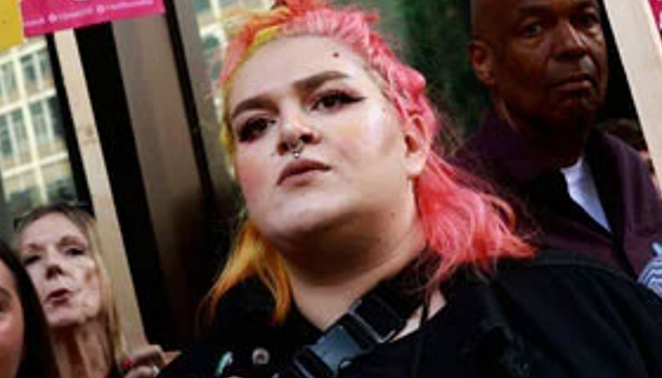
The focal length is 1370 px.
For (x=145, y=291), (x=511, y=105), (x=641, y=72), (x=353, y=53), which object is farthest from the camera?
(x=145, y=291)

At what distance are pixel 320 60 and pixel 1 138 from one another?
2.75 meters

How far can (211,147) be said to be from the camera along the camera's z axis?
179 inches

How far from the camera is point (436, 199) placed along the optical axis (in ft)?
6.67

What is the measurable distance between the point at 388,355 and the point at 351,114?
0.36 m

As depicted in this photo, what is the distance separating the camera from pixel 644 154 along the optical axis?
3.67 meters

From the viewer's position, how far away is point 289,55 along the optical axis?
202cm

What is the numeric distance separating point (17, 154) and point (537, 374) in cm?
304

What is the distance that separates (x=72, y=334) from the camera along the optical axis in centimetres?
345

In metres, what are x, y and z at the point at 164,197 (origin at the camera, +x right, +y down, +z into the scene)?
(-0.54, 0.03, 4.38)

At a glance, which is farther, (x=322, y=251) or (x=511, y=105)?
(x=511, y=105)

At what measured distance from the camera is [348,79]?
1978 mm

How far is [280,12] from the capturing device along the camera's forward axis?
2159 millimetres

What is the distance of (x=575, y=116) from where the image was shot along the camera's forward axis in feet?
11.6

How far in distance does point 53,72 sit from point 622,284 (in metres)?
3.10

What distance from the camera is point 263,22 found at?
2.15 metres

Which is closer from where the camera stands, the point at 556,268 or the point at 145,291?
the point at 556,268

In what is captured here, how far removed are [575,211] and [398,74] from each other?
1.33 m

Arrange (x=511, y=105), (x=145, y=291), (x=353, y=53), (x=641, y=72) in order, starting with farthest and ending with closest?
(x=145, y=291)
(x=511, y=105)
(x=353, y=53)
(x=641, y=72)

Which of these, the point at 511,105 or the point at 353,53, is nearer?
the point at 353,53

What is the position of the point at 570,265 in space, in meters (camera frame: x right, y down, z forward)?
(0.33, 0.11, 1.91)

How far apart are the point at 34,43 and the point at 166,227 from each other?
0.88 m

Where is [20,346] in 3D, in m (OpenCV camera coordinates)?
(-0.62, 0.31, 2.73)
